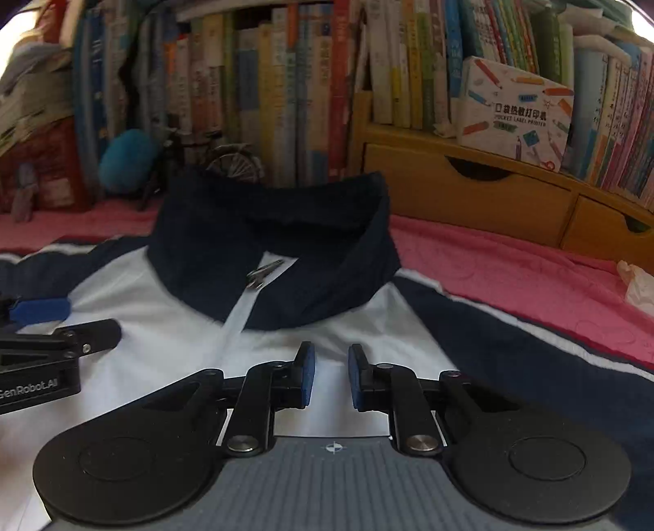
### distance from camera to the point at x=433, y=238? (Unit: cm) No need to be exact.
27cm.

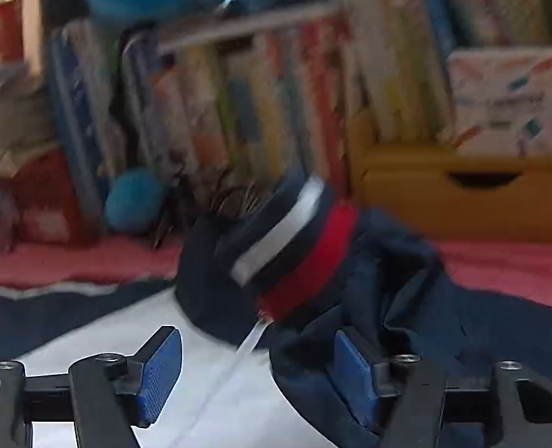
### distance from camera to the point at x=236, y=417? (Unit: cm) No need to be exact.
26cm.

